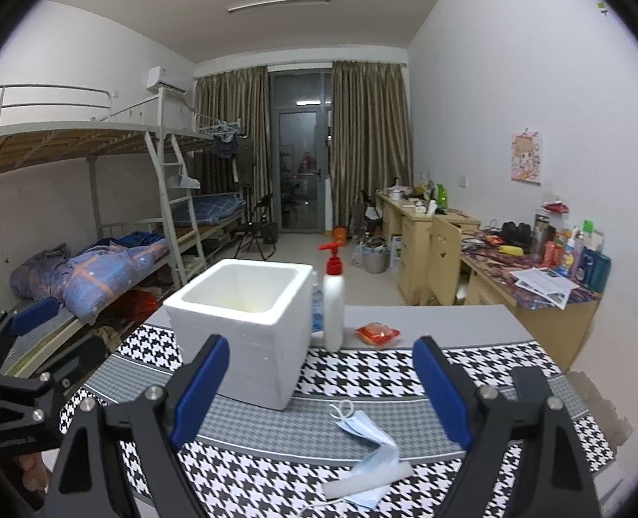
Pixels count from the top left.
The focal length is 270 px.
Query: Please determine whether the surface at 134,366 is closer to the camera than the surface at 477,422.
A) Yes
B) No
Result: B
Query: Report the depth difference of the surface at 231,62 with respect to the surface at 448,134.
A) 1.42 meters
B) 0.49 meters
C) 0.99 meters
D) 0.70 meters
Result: C
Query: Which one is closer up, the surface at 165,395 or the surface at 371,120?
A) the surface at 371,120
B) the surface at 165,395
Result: B
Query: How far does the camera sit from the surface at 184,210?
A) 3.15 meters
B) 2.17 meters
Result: A
